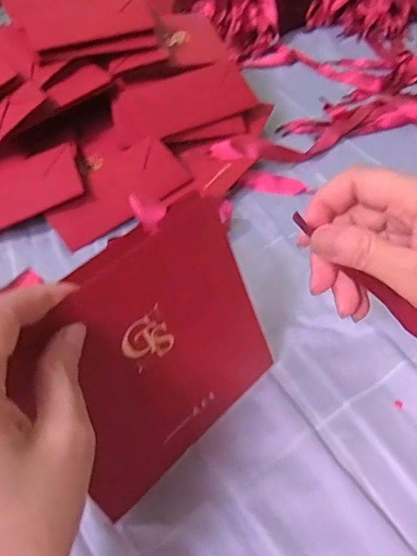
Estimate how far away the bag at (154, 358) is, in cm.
26.9
